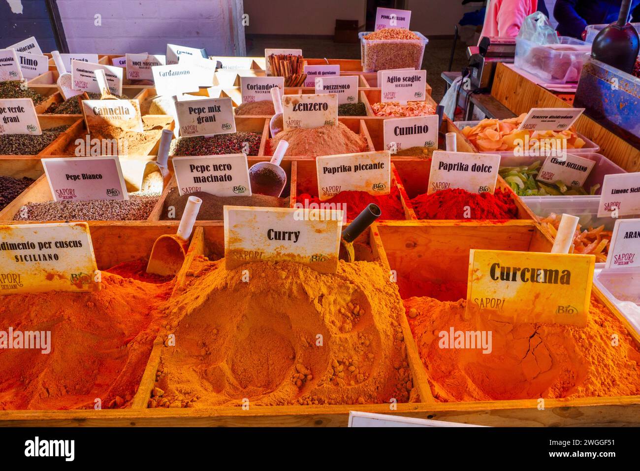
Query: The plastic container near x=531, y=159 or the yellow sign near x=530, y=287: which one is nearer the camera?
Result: The yellow sign.
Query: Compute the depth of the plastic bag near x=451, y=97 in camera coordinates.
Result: Roughly 161.9 centimetres.
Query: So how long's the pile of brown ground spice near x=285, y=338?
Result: Roughly 28.2 centimetres.
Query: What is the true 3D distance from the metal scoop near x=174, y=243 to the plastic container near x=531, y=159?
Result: Roughly 72.9 centimetres.
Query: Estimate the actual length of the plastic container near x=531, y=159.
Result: Roughly 34.3 centimetres.
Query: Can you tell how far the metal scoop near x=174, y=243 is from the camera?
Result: Roughly 78.5 centimetres.
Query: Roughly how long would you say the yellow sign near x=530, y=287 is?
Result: Roughly 14.4 centimetres.
